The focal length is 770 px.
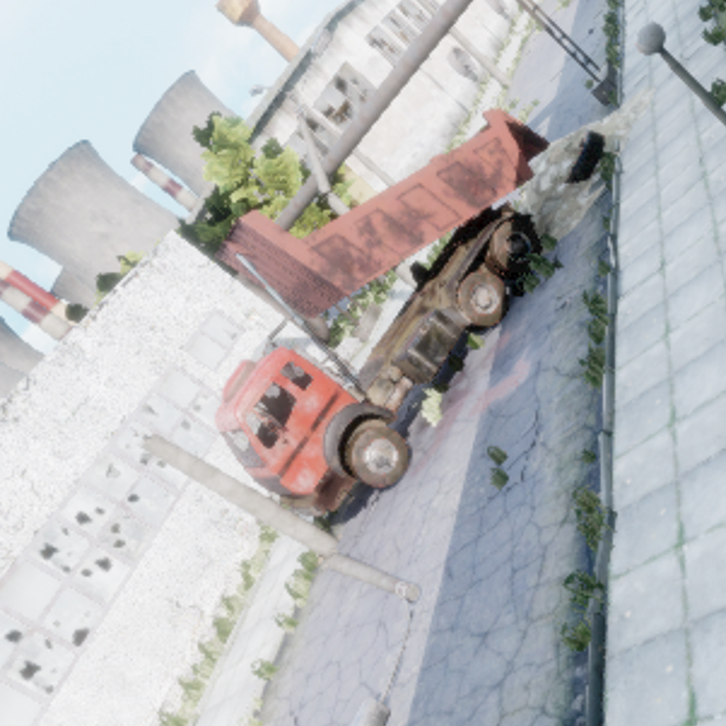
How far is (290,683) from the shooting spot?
1408cm

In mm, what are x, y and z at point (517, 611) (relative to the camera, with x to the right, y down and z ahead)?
(1976, 3146, 9489)

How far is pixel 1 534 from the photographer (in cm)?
1890

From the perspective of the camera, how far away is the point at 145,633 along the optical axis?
767 inches

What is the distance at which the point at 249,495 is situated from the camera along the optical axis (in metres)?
16.5

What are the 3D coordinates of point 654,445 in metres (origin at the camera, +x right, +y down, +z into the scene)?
(3.66, 1.03, 9.34)

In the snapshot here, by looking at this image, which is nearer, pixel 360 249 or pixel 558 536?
pixel 558 536

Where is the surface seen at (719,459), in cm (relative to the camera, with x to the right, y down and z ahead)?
(392, 106, 813)

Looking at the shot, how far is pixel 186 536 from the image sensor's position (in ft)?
71.3

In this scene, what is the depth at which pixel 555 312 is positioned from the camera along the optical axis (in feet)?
49.6

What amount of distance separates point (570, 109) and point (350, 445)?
16.3 meters

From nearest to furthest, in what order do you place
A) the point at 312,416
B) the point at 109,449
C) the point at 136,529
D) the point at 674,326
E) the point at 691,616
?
1. the point at 691,616
2. the point at 674,326
3. the point at 312,416
4. the point at 109,449
5. the point at 136,529

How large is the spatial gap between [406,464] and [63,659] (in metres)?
14.8

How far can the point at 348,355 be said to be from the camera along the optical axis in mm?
30230

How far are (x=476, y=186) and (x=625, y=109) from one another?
588 cm

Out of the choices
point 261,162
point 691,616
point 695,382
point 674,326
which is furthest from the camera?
point 261,162

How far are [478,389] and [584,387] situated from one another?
13.5 feet

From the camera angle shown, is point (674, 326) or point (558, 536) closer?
point (558, 536)

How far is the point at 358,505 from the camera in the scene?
17367 mm

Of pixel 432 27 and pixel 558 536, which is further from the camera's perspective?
pixel 432 27

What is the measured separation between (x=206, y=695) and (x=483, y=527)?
9416 millimetres

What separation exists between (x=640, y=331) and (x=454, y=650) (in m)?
5.49

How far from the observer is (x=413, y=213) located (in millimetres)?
16832
